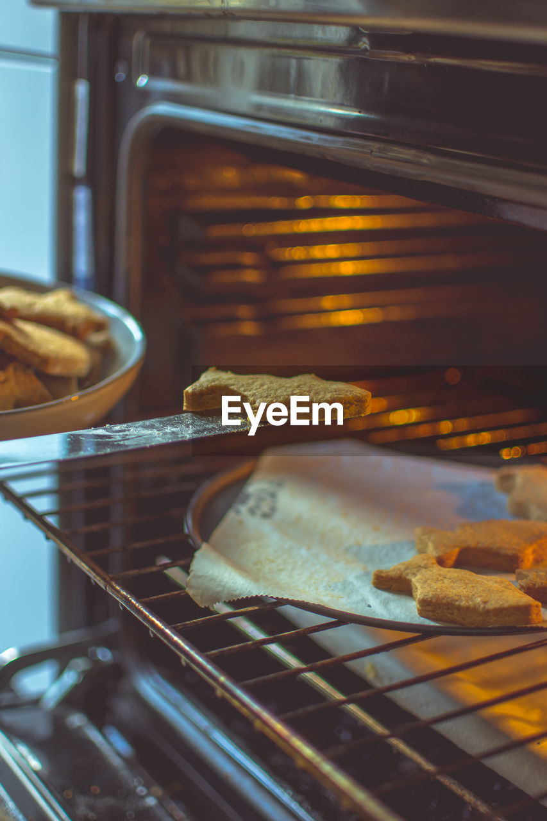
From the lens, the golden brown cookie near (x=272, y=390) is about 24 in away.
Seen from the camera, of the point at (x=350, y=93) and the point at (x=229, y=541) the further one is the point at (x=229, y=541).
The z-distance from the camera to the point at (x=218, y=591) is 25 in.
